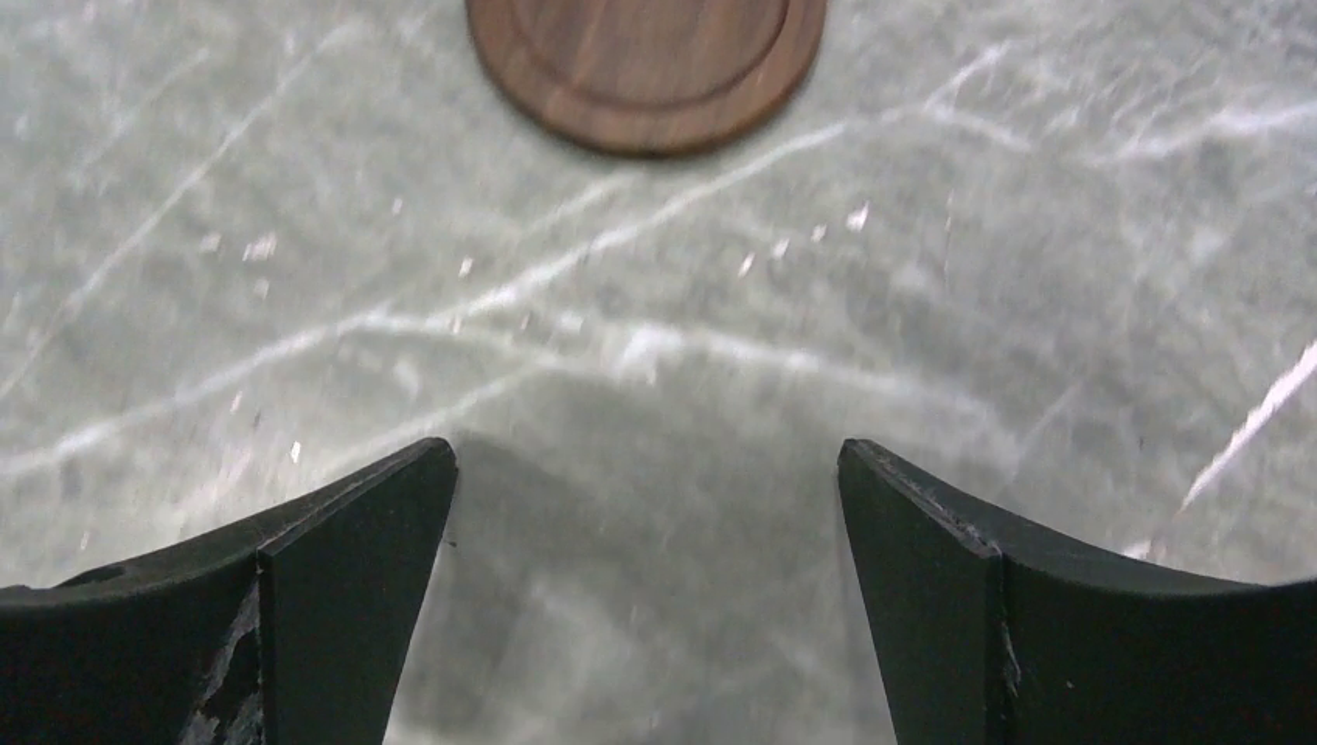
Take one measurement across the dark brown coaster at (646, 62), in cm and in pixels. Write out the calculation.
True size ~ 7.6 cm
Opposite edges: (491, 77), (803, 77)
Size in pixels = 803 - 491 = 312 px
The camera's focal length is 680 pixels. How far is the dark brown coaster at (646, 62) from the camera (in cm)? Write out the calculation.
Depth = focal length * true size / size in pixels = 680 * 7.6 / 312 = 16.6 cm
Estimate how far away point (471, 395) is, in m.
0.157
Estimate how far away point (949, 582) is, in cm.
9.1
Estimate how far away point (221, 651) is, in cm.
7.4
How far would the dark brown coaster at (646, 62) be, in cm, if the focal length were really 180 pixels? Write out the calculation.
Depth = focal length * true size / size in pixels = 180 * 7.6 / 312 = 4.4 cm
